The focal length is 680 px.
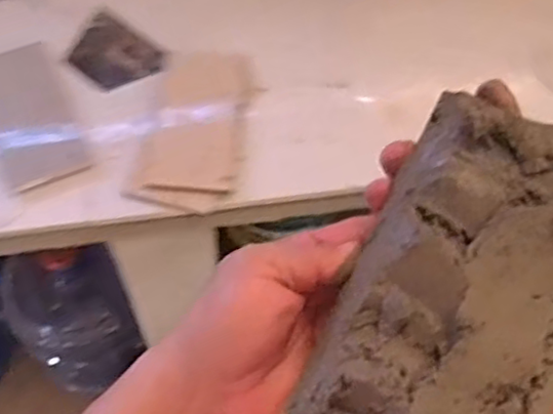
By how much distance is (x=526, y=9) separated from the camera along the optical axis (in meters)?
0.921

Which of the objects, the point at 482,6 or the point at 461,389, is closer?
the point at 461,389

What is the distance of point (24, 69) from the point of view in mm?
843

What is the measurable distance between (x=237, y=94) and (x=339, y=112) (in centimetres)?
13.2

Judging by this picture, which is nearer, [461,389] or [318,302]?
[461,389]

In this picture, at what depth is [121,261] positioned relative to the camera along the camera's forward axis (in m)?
0.857

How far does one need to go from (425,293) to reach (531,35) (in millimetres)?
716

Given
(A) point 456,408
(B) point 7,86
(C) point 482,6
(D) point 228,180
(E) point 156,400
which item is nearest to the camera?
(A) point 456,408

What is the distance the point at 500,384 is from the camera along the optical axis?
0.273 metres

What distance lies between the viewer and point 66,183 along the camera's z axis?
0.761 m

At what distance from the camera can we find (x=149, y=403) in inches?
12.15

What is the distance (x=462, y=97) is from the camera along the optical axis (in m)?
0.346

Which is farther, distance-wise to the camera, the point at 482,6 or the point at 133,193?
the point at 482,6

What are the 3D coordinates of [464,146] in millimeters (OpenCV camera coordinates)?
(87, -28, 321)

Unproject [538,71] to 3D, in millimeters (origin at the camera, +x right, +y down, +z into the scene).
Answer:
(333, -173, 887)

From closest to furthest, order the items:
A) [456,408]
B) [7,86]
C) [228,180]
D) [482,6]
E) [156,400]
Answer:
1. [456,408]
2. [156,400]
3. [228,180]
4. [7,86]
5. [482,6]

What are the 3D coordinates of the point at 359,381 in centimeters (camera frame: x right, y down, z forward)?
(3.3, 7.0, 27.0)

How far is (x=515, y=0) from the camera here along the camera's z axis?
92.6cm

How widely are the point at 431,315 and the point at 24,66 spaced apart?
2.333 feet

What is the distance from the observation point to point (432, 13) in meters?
0.940

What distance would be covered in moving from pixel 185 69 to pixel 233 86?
0.210 feet

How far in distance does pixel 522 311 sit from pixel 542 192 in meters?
0.058
